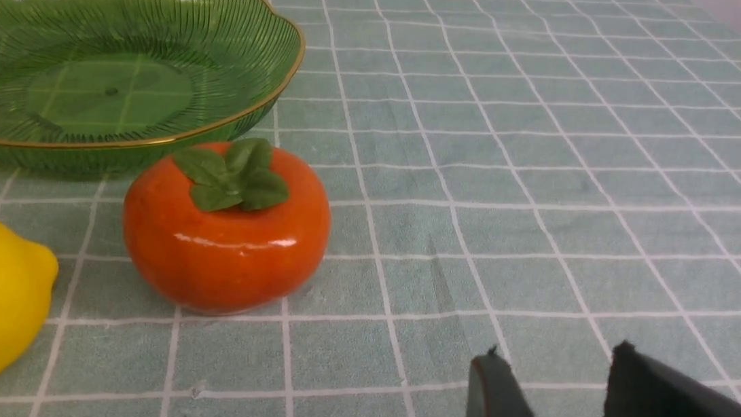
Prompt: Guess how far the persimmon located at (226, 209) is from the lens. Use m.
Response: 0.248 metres

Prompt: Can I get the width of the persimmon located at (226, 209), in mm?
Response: 86 millimetres

